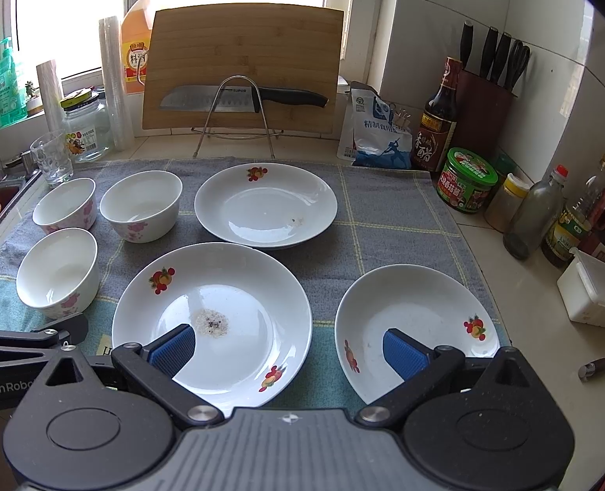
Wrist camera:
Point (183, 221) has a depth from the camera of 0.37 metres.
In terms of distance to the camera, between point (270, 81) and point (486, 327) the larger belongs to point (270, 81).
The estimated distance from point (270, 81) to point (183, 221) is 0.29 metres.
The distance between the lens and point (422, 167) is 0.52 metres.
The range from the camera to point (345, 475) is 0.04 metres.
